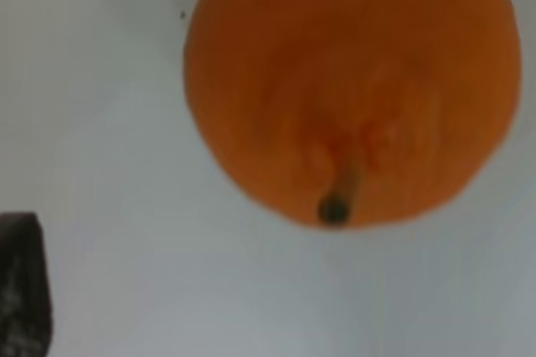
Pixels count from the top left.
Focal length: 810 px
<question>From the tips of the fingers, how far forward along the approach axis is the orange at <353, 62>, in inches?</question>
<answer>2.1 inches</answer>
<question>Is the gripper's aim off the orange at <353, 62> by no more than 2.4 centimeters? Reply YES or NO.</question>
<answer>YES</answer>
